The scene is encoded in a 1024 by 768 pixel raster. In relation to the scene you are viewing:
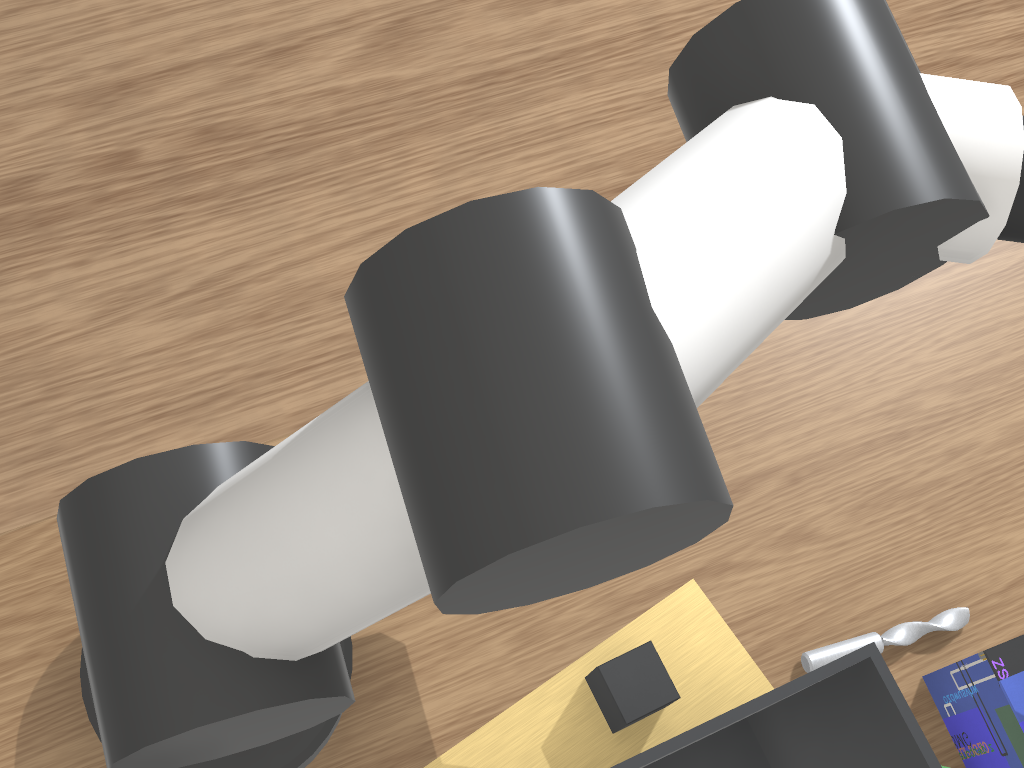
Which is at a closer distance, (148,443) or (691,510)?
(691,510)

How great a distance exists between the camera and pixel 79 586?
526mm

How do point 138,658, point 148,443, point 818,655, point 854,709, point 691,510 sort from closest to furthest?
point 691,510 → point 138,658 → point 854,709 → point 818,655 → point 148,443

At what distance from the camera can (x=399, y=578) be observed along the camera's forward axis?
0.453 meters

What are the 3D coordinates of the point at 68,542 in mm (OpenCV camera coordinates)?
(-176, 63, 533)

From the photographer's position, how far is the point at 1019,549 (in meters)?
0.771

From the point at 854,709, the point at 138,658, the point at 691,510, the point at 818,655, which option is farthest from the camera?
the point at 818,655

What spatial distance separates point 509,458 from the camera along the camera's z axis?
0.386m

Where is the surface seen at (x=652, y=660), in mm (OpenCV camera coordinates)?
(71, 140, 681)

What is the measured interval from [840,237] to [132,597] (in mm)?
300

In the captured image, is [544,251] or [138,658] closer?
[544,251]

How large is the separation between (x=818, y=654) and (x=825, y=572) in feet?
0.168

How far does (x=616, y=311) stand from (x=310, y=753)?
0.331 m

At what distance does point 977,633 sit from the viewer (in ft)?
2.454

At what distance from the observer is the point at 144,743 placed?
1.613 ft

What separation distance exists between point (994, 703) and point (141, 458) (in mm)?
434

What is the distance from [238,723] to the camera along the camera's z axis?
19.96 inches

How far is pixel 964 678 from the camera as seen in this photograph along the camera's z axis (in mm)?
692

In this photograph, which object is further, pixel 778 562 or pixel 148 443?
pixel 148 443

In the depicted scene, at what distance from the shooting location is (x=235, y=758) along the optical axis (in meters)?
0.632

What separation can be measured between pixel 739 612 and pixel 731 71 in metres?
0.320

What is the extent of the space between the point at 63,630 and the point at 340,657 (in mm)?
206

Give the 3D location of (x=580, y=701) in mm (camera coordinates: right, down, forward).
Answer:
(36, 166, 700)
